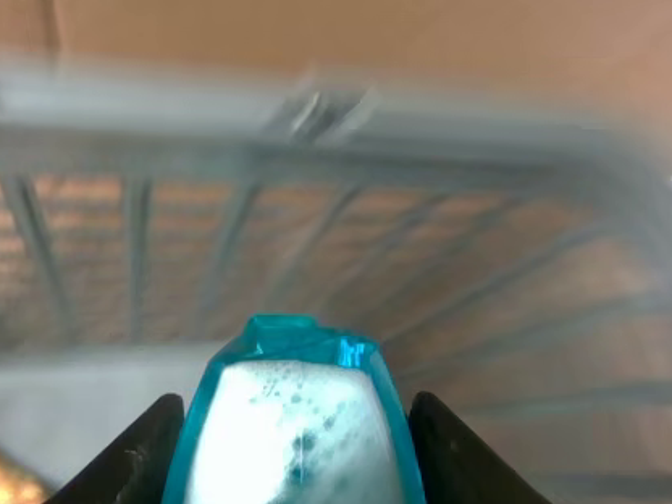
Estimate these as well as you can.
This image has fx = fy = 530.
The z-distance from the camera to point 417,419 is 89 mm.
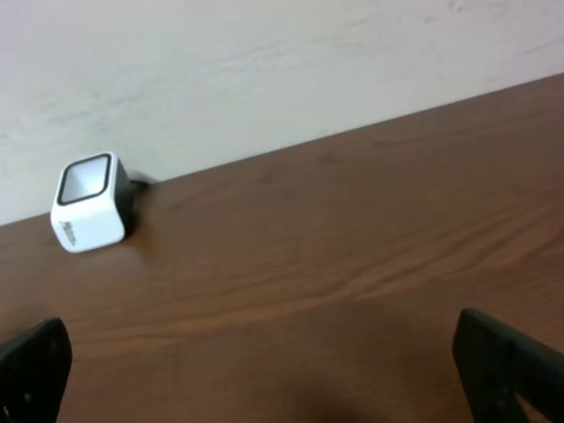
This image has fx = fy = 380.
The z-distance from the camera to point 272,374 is 273 mm.
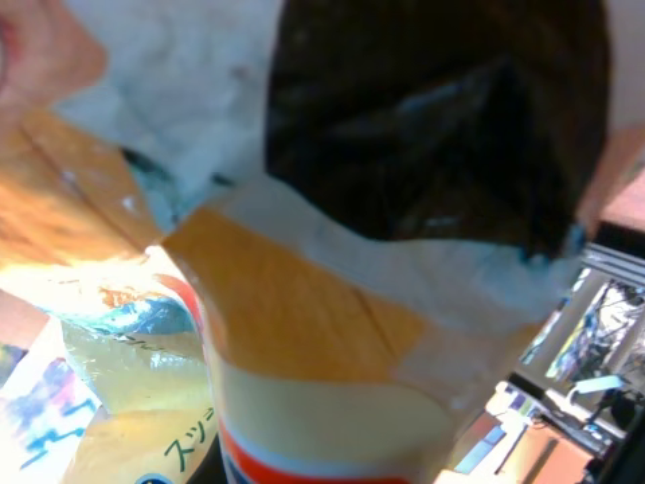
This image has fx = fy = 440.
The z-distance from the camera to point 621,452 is 332 mm.
